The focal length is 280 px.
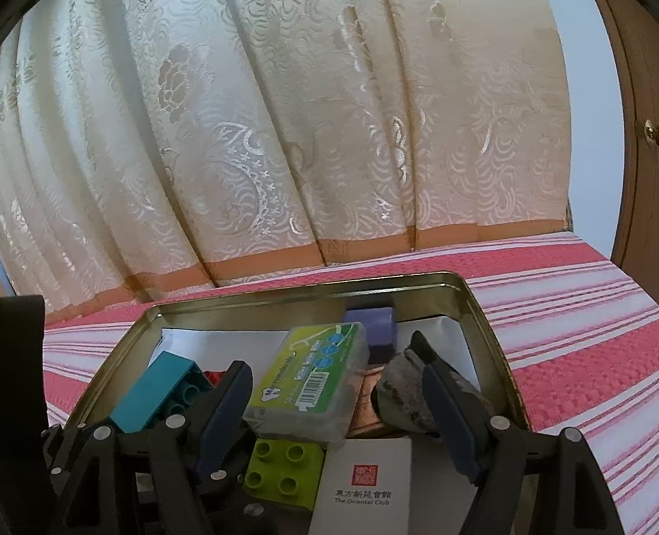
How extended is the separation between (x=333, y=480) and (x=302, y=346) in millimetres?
80

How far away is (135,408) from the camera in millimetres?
117

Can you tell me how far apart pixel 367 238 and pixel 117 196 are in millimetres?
340

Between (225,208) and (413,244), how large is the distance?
229 mm

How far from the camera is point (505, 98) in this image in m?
0.220

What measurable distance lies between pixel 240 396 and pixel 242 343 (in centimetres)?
15.2

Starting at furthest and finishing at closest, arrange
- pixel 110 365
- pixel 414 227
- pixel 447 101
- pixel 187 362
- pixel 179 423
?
pixel 414 227, pixel 447 101, pixel 110 365, pixel 187 362, pixel 179 423

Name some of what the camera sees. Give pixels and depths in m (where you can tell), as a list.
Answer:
- tin [492, 342]: 0.127 m
- white card [365, 496]: 0.087 m
- clear floss box [310, 382]
- purple block [372, 330]
- grey stone [401, 398]: 0.118 m
- lime-green brick [285, 473]: 0.095 m

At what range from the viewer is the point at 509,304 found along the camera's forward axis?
0.218 m

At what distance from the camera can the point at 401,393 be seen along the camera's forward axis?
119 mm

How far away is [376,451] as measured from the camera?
0.349 ft

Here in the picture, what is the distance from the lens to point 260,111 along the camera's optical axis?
0.246 metres

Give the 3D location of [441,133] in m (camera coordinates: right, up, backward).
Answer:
(0.113, 0.140, -0.247)

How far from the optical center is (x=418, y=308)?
20.8 cm

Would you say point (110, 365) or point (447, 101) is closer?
point (110, 365)

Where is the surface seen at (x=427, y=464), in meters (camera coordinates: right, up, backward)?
(0.051, -0.102, -0.112)

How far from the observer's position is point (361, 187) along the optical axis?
29.8 cm

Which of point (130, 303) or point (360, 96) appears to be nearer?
point (360, 96)
